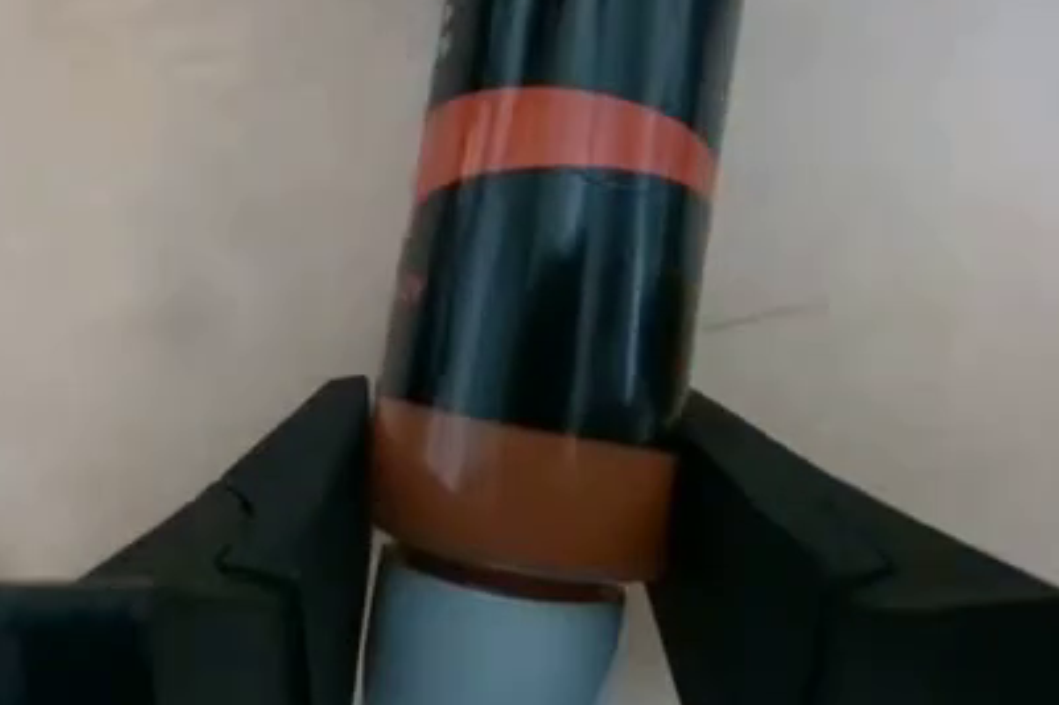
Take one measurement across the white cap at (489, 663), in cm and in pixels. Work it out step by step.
Real size ≈ 2.2 cm
Endpoints: (367, 640), (601, 684)
Size in the image = √((601 − 367)² + (684 − 640)²) = 238 px
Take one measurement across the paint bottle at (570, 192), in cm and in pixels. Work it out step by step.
Real size ≈ 2.9 cm
Endpoints: (419, 171), (709, 213)
Size in the image = √((709 − 419)² + (213 − 171)²) = 293 px
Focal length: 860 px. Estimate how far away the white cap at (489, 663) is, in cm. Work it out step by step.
Depth = focal length × real size / size in the image = 860 × 2.2 / 238 = 7.9 cm
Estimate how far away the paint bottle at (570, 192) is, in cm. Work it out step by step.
Depth = focal length × real size / size in the image = 860 × 2.9 / 293 = 8.5 cm
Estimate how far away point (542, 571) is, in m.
0.076
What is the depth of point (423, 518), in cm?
7.9
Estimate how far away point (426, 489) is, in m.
0.079
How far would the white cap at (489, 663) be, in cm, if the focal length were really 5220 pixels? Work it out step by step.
Depth = focal length × real size / size in the image = 5220 × 2.2 / 238 = 48.3 cm
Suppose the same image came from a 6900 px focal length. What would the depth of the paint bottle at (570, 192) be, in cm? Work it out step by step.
Depth = focal length × real size / size in the image = 6900 × 2.9 / 293 = 68.3 cm
